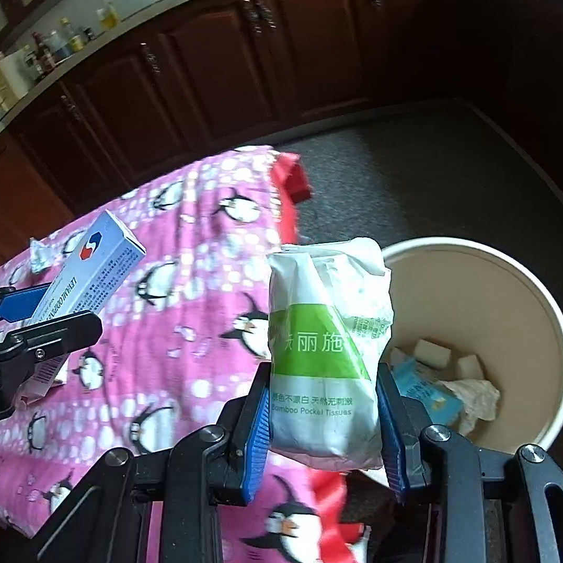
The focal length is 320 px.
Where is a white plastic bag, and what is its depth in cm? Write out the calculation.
Position in the image: (330, 320)
Edges: (272, 355), (380, 354)
Apparent span = √((380 - 272)² + (355 - 354)²) = 108 px
Physical span ≈ 3.6 cm
Distance = focal length · physical span / apparent span = 320 · 3.6 / 108 = 10.7 cm
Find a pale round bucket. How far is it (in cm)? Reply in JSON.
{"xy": [460, 294], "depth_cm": 38.4}
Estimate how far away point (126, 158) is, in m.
1.149
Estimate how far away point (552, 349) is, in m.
0.268
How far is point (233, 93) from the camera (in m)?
1.051
